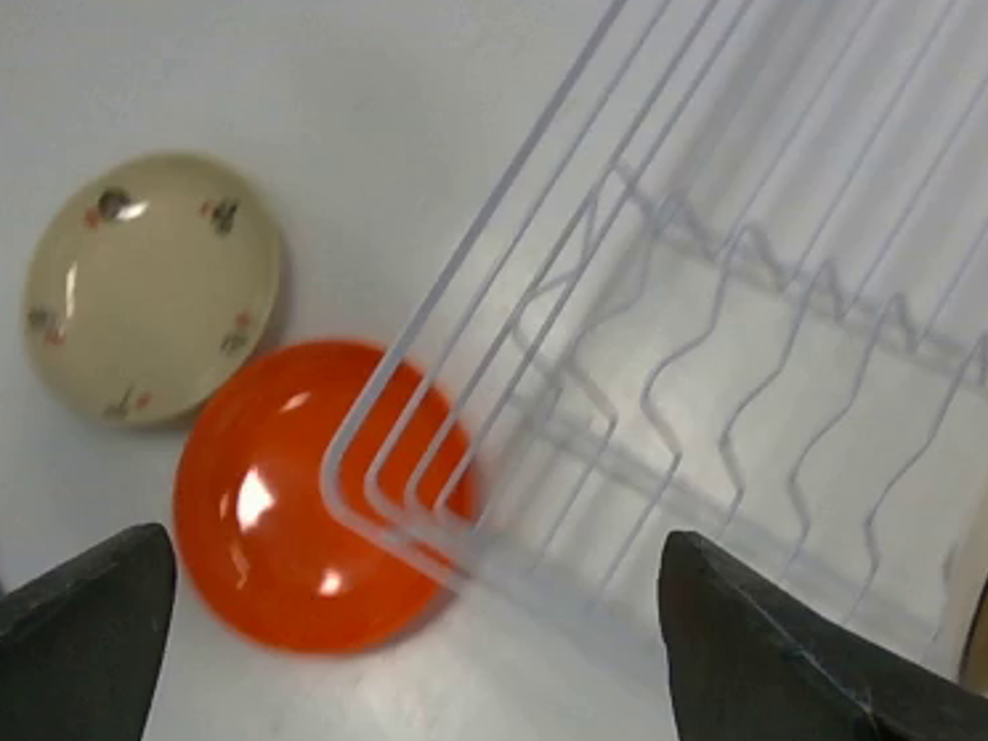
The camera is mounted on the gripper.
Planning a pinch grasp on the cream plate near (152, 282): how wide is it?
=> 14.7 cm
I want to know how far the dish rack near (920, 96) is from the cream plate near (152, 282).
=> 38.8 cm
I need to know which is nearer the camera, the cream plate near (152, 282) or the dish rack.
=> the dish rack
